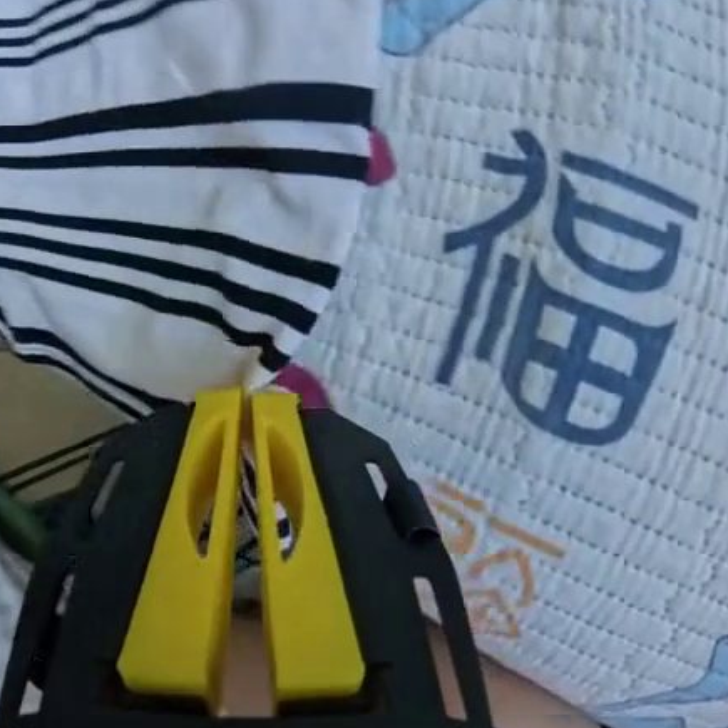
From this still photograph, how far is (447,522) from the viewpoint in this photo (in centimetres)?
17.3

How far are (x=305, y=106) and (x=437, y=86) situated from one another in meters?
0.05

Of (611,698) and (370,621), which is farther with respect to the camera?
(611,698)

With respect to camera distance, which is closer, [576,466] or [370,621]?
[370,621]

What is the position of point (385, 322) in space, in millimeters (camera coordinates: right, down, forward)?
(8, -15, 176)

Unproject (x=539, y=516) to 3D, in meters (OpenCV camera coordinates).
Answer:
(0.064, 0.051, 0.159)

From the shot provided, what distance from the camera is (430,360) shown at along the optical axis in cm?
17.0

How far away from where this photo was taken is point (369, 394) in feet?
0.59

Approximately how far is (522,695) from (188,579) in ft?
0.66

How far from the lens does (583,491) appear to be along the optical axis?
15.2 centimetres

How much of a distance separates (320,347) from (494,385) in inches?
2.71

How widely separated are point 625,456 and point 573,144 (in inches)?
3.93

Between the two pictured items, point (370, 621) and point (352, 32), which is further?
point (352, 32)

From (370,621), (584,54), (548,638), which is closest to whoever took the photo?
(370,621)

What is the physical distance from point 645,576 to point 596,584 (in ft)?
0.06

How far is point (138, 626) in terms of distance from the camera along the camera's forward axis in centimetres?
5.6

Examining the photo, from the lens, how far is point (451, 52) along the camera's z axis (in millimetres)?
149

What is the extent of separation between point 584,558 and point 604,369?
6.6cm

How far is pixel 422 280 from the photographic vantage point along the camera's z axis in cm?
16.9

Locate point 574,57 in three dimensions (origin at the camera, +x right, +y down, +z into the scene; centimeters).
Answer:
(7.5, -10.0, 13.5)

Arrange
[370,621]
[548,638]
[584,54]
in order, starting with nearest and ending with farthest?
[370,621] → [584,54] → [548,638]

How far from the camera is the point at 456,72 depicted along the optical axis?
150 mm

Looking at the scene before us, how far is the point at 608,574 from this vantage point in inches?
5.94
